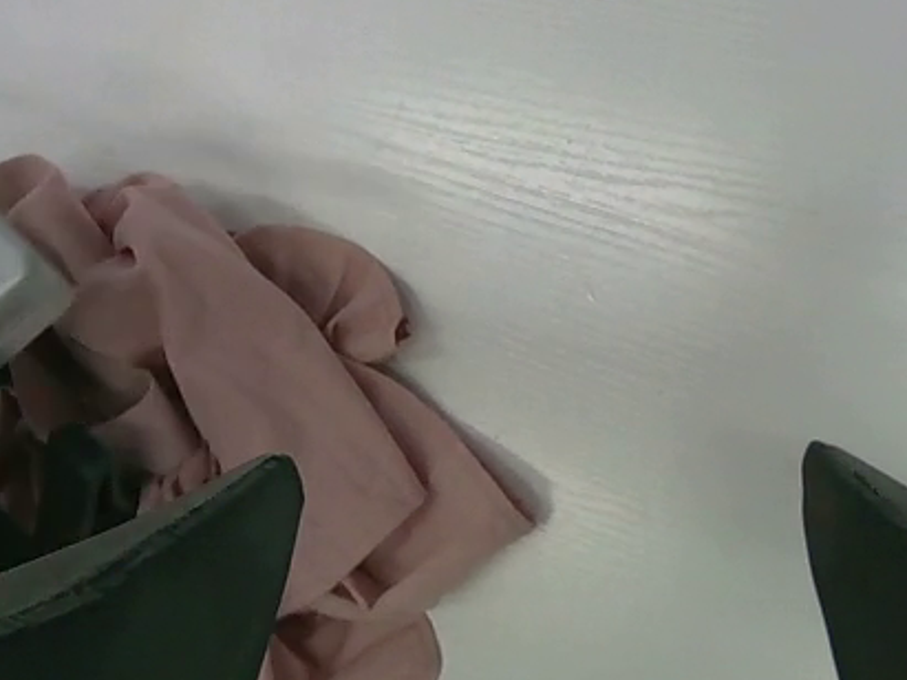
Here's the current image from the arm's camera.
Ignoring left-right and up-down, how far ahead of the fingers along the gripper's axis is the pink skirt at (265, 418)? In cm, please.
10.7 cm.

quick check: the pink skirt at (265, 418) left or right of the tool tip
Left.

